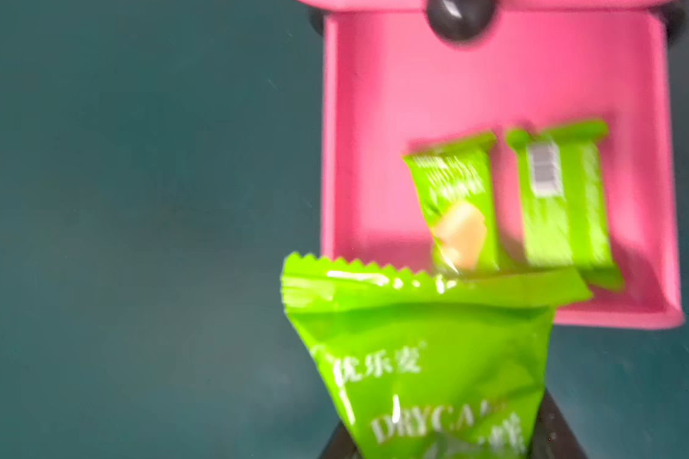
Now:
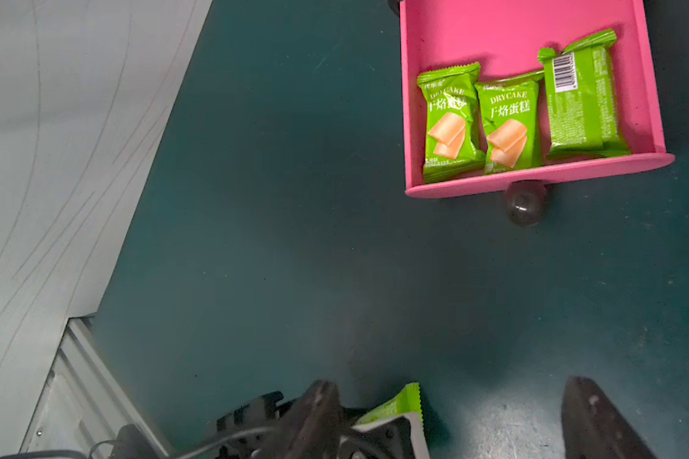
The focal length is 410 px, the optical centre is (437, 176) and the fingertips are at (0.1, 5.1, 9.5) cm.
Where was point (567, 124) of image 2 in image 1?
[547, 239]
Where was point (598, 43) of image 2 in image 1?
[586, 135]
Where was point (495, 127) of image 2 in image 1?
[440, 216]
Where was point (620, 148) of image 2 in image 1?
[613, 275]
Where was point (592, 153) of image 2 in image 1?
[577, 274]
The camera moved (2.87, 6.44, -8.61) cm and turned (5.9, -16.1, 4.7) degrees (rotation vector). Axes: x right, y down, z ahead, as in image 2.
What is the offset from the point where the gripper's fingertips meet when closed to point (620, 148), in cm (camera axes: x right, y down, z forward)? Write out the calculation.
Same point in image 1: (613, 275)
Lens distortion: small
With the camera's turn undone = (613, 275) rotated by (-5.9, 16.1, -4.7) degrees = (795, 322)
Shift in x = 795 − 620 = 175 px
Pixels from centre = 795 − 437 = 358 px
Depth = (focal length × move right − pixels from centre × move ahead) ÷ shift = (410 × 2.87 − 358 × (-8.61)) ÷ 175 = (1176.7 − (-3082.38)) ÷ 175 = 4259.08 ÷ 175 = 24.3 cm
Right of the camera = (x − centre x) × depth ÷ focal length = (620 − 437) × 24.3 ÷ 410 = 10.8 cm
Down from the camera = (y − centre y) × depth ÷ focal length = (148 − 176) × 24.3 ÷ 410 = -1.7 cm
From the fingertips = (right, down, depth) − fingertips = (10.8, -1.7, 24.3) − (0.1, 5.1, 9.5) = (10.7, -6.8, 14.8) cm
Between the fingers? no
